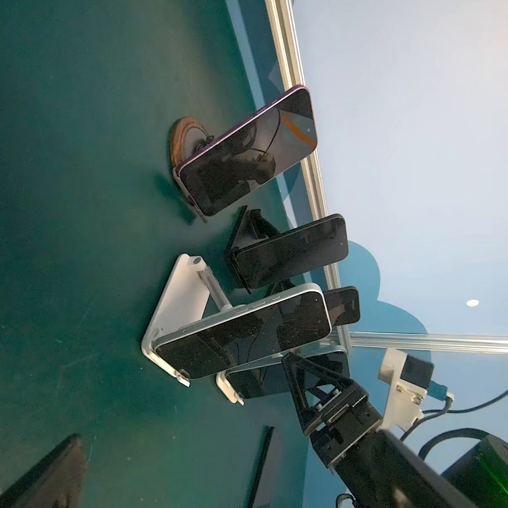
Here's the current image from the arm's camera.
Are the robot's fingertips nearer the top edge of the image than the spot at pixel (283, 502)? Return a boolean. True.
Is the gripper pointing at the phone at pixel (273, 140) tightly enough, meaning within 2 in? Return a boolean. False
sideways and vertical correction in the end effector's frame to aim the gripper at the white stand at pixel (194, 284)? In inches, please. 1.5 in left and 2.5 in down.
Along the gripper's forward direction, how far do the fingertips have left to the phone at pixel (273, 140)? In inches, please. 9.3 in.
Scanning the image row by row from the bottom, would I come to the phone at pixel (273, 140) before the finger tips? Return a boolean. False.
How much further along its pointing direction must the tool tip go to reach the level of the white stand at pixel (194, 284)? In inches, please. 8.0 in.
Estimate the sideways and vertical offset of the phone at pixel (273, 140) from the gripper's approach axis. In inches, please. 1.7 in right and 2.7 in up.
